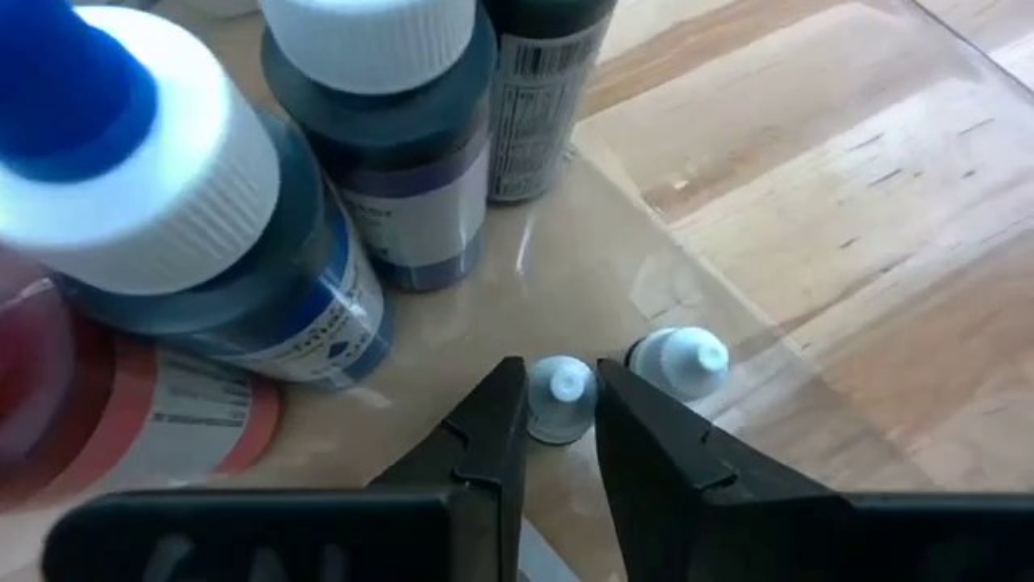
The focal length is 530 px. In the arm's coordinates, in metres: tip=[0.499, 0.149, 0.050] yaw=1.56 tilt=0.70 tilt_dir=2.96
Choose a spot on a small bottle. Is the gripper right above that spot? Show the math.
Small bottle: pixel (563, 396)
Spot straight below the gripper: (569, 387)
Offset right in the image ≈ -0.004 m
Offset up in the image ≈ -0.003 m
Image right, in the arm's axes = (cos(yaw), sin(yaw)) = (cos(1.56), sin(1.56)) = (0.011, 1.000)
Image up, in the arm's axes = (-sin(yaw), cos(yaw)) = (-1.000, 0.011)
Move = offset right × image right + offset up × image up = -0.004 × (0.011, 1.000) + (-0.003) × (-1.000, 0.011) = (0.003, -0.004) m
New position = tip + move = (0.499, 0.149) + (0.003, -0.004) = (0.502, 0.145) m
Length of the move = √(0.003² + (-0.004)²) = 0.005 m
Lined up (within 0.02 m)? 0.005 < 0.02, so yes
